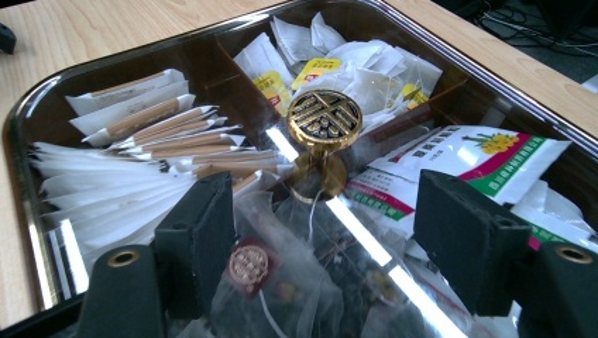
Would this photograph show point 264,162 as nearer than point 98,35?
Yes

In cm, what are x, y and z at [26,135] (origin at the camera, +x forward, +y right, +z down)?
(15.7, -14.0, -1.7)

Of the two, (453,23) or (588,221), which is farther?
(453,23)

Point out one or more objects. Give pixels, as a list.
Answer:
- clear lid (106, 66)

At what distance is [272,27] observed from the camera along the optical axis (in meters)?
0.23

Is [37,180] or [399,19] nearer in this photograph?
[37,180]

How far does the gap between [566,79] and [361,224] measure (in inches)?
11.54

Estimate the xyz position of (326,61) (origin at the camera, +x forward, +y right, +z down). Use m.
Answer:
(0.213, 0.020, -0.075)

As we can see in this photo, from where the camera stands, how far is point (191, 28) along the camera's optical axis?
12.34 inches

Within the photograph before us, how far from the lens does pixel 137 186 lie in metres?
0.14

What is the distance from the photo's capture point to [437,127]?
0.734 ft

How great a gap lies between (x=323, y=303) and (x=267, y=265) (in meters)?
0.03

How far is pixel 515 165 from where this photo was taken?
0.16 m

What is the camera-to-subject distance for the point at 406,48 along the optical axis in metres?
0.23

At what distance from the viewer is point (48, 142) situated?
171 millimetres

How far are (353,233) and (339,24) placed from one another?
0.19 meters

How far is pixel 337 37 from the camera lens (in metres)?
0.25

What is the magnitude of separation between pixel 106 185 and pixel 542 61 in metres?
1.78
